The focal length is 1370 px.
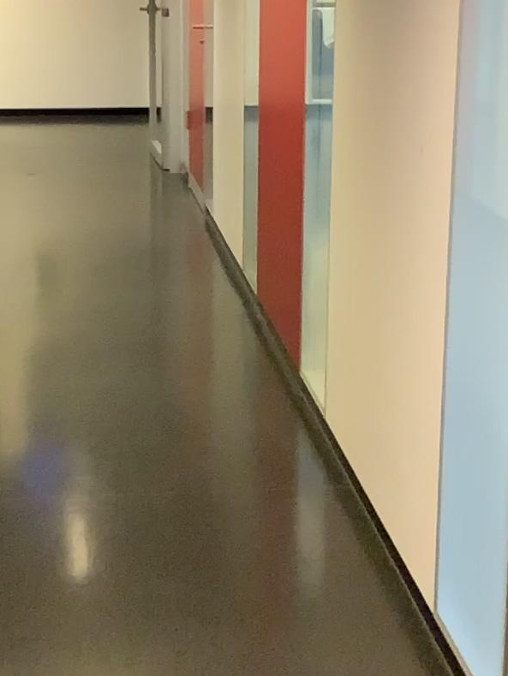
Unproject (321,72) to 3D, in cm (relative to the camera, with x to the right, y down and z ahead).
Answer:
(22, -85, 436)

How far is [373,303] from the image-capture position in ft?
11.4

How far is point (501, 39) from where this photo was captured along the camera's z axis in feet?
7.91

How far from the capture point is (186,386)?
15.5 feet

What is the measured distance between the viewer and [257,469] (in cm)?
394

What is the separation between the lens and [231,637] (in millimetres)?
3037

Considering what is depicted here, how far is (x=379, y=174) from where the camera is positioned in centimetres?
333

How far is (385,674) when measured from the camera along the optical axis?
288 centimetres

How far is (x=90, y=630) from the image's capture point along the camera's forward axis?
304 centimetres

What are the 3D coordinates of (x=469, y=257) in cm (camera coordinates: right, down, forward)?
(41, -16, 265)

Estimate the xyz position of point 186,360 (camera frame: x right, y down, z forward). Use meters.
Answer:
(-0.25, 0.08, 4.99)

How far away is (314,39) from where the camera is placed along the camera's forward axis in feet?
14.4
